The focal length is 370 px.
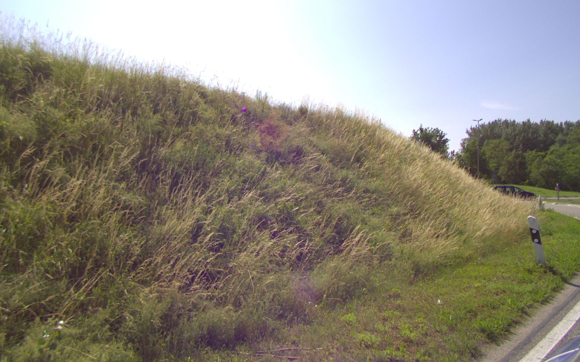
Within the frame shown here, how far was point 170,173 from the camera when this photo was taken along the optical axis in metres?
6.68

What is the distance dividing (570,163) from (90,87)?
92.0m

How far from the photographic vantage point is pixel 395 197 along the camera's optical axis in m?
10.9

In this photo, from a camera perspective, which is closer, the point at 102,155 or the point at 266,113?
the point at 102,155

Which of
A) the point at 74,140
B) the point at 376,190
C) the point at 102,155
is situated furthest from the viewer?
the point at 376,190

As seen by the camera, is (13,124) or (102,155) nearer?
(13,124)

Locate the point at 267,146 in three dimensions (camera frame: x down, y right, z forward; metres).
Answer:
(-0.92, -0.64, 10.06)

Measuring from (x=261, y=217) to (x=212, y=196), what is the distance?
3.48 feet

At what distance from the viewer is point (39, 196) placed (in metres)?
4.90

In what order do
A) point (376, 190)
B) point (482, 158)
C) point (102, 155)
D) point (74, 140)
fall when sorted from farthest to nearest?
point (482, 158) > point (376, 190) > point (102, 155) > point (74, 140)

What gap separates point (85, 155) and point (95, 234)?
2.17 metres

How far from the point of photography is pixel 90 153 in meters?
6.32

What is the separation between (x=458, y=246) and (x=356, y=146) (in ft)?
19.0

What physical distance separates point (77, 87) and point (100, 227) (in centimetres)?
493

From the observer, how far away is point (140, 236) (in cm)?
500

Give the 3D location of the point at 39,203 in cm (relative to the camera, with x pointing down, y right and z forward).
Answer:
(26, -303, 422)

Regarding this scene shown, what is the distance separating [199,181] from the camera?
7.05 m

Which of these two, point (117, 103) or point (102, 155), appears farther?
point (117, 103)

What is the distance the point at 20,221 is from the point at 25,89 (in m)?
4.41

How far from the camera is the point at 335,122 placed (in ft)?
51.7

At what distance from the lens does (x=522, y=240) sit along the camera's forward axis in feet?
38.1

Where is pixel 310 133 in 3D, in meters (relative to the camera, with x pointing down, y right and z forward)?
(-1.69, 0.72, 13.62)

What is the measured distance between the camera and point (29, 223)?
4173mm
